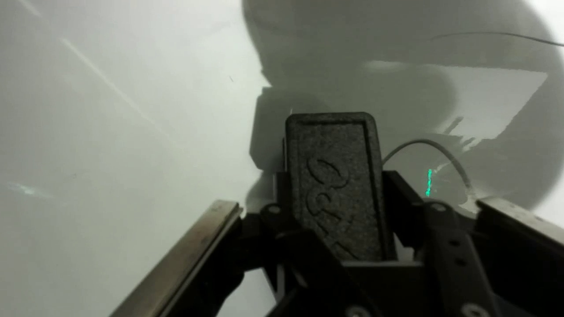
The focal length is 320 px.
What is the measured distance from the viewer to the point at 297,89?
0.815 ft

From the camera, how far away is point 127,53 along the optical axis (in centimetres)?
29.3

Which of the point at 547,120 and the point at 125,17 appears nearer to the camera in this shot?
the point at 547,120

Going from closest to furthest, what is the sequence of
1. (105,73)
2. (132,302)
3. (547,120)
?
(132,302) < (547,120) < (105,73)

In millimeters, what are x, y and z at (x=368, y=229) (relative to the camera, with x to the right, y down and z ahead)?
(38, 31, 141)

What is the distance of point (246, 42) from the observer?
0.905ft

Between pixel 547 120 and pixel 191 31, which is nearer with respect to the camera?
pixel 547 120

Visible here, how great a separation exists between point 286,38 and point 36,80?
0.714ft

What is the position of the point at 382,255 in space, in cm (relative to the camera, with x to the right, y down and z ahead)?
(4.3, 4.1, 13.7)

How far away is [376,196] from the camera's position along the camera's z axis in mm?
146

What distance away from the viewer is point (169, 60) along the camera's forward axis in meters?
0.283

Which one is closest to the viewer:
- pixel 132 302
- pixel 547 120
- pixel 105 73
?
pixel 132 302

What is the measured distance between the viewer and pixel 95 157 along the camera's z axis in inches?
10.25

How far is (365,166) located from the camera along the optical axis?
0.156m

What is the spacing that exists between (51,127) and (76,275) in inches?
4.87

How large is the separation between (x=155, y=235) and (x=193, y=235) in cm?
14.8

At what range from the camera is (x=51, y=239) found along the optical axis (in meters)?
0.245

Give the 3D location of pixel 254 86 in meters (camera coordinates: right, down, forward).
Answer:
(-0.021, -0.057, 0.257)

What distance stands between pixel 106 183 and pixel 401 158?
0.732ft

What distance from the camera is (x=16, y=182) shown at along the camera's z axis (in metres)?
0.254

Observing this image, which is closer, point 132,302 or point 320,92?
point 132,302

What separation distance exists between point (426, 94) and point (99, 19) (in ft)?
0.970

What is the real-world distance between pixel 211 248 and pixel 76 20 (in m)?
0.304
